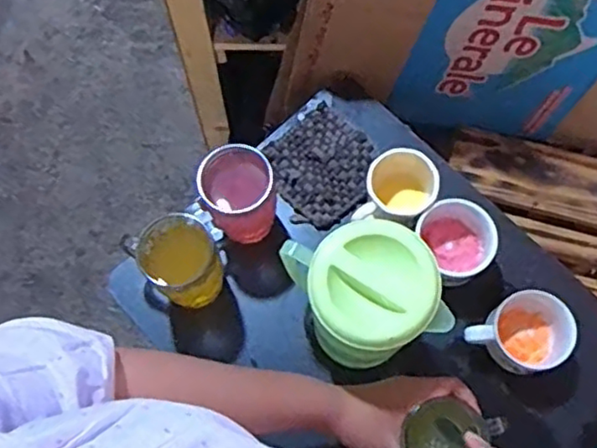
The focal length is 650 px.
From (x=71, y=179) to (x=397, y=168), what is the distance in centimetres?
107.9

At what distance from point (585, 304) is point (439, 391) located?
0.258 m

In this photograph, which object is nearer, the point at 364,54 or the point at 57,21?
the point at 364,54

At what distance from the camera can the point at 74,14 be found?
1.789 m

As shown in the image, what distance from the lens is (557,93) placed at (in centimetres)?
86.3

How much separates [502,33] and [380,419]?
1.549 feet

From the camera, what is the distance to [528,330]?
2.347 ft

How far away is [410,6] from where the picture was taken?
72.9 centimetres

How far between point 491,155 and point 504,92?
9.7 cm

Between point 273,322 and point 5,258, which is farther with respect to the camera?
point 5,258

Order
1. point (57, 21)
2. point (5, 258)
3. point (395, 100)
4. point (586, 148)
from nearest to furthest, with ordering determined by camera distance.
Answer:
point (395, 100) → point (586, 148) → point (5, 258) → point (57, 21)

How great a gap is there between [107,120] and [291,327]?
111.1 centimetres

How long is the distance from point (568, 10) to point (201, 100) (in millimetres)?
537

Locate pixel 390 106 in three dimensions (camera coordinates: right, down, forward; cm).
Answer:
(12.6, -16.2, 89.0)

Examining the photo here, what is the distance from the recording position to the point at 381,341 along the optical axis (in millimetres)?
528

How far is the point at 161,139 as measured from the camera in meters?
1.614

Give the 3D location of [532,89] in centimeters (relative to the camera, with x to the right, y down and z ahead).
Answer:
(31.0, -17.9, 85.6)

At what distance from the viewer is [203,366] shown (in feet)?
1.772

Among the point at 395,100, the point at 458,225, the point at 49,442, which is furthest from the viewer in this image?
the point at 395,100

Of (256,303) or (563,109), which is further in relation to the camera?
(563,109)

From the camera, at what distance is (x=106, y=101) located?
5.549 ft

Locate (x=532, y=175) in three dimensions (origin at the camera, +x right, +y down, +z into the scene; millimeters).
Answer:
(332, -68, 914)

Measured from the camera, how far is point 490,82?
2.780 feet
